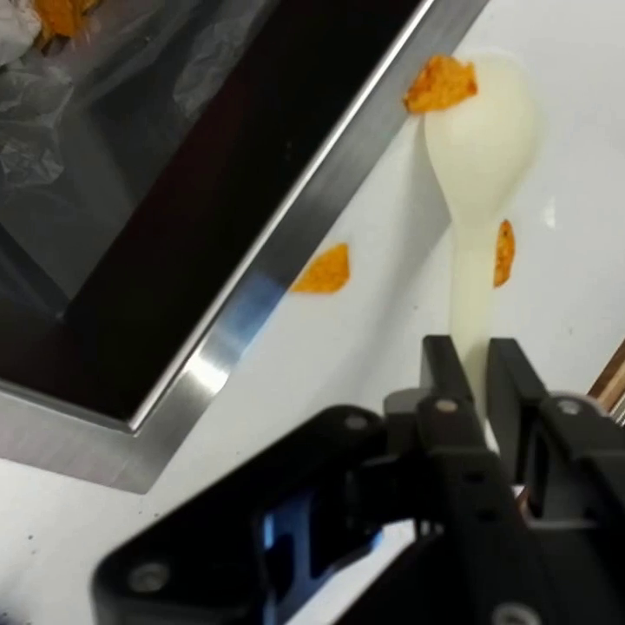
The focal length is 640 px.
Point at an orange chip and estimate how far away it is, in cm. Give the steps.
Pixel: (440, 84)
Opposite edges: (434, 57), (443, 109)
Size in pixels = √((443 - 434)² + (109 - 57)²) = 53 px
Physical size ≈ 1.5 cm
Depth = focal length · physical size / size in pixels = 640 · 1.5 / 53 = 18.1 cm
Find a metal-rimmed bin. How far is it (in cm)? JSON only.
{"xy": [313, 209], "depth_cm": 18.4}
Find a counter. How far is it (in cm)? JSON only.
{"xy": [615, 113], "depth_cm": 25.2}
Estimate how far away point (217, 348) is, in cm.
18.3
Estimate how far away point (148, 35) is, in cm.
37.3
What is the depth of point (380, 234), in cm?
20.4
